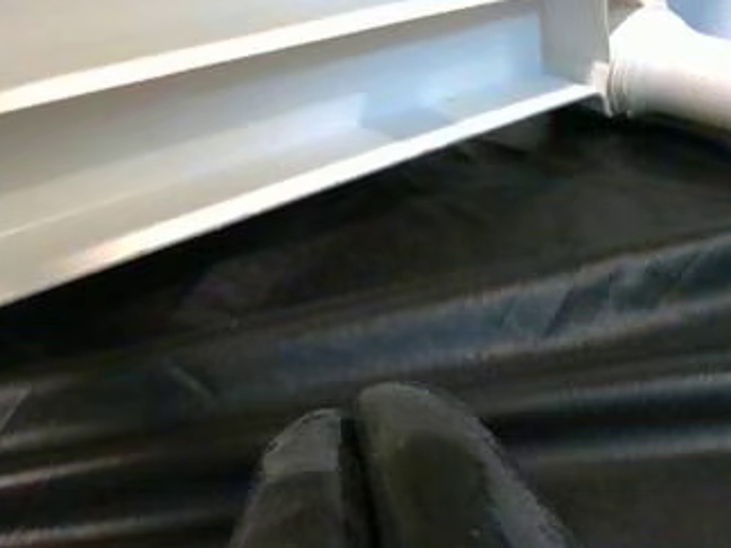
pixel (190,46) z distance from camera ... 10.7 in
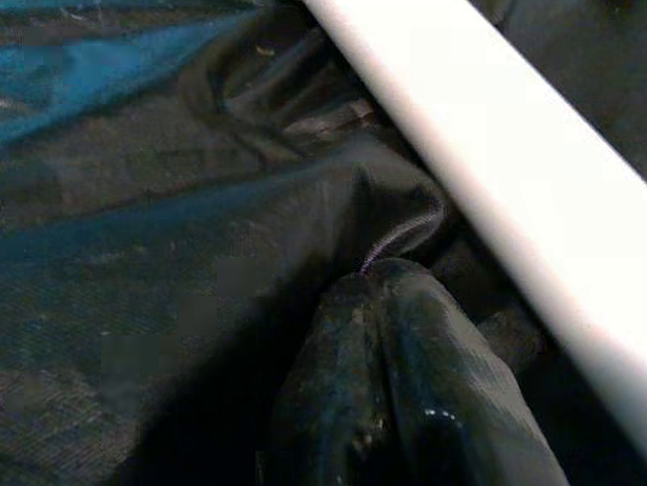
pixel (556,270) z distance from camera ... 3.1 in
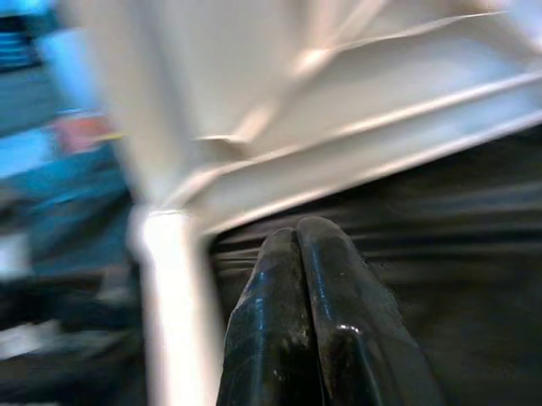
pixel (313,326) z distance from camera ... 2.4 in
